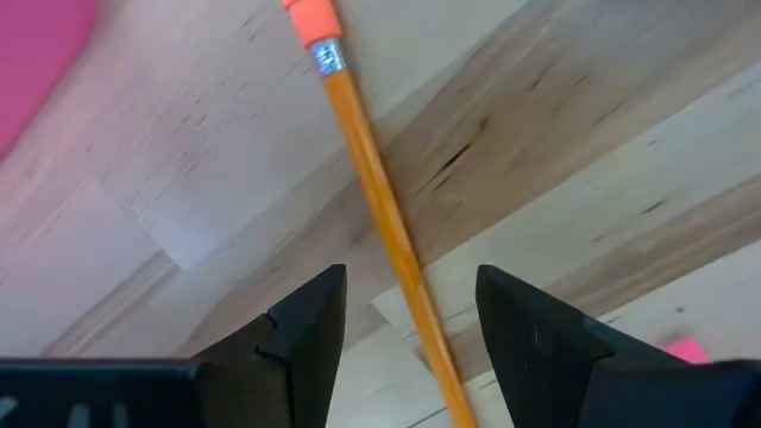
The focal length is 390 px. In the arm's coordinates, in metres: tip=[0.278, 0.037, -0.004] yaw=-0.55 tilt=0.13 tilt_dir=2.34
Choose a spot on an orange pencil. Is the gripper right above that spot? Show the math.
Orange pencil: at (382, 201)
Where the gripper would land: (420, 270)
Offset right in the picture ≈ -0.011 m
Offset up in the picture ≈ 0.022 m
Picture right, in the arm's axes = (cos(yaw), sin(yaw)) = (cos(-0.55), sin(-0.55)) = (0.853, -0.523)
Picture up, in the arm's axes = (-sin(yaw), cos(yaw)) = (0.523, 0.853)
Move = offset right · picture right + offset up · picture up = -0.011 · (0.853, -0.523) + 0.022 · (0.523, 0.853) = (0.002, 0.025) m
Target = tip + move = (0.278, 0.037) + (0.002, 0.025) = (0.280, 0.062) m
Distance to move = √(0.002² + 0.025²) = 0.025 m
Lined up (within 0.02 m)? 0.025 ≥ 0.02, so no
